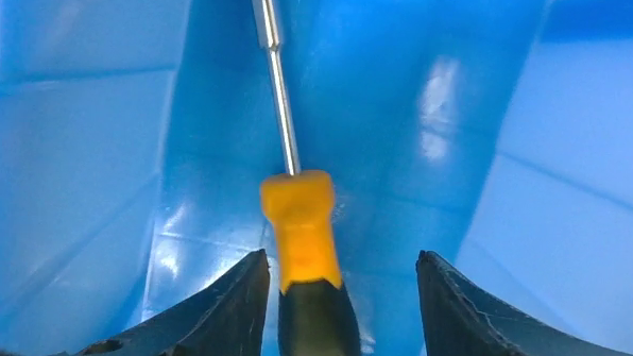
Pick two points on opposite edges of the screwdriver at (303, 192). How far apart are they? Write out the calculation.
Physical size ~ 2.6 cm
Edge pixels: (262, 198), (332, 189)
Size in the image = sqrt((332 - 262)**2 + (198 - 189)**2) = 71 px
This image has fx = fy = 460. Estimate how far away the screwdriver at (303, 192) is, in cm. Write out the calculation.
Depth = focal length * physical size / size in the image = 460 * 2.6 / 71 = 16.8 cm
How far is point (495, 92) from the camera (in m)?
0.181
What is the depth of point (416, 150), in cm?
18.3
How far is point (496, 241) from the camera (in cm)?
18.0
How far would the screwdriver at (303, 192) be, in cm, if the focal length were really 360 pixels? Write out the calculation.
Depth = focal length * physical size / size in the image = 360 * 2.6 / 71 = 13.2 cm
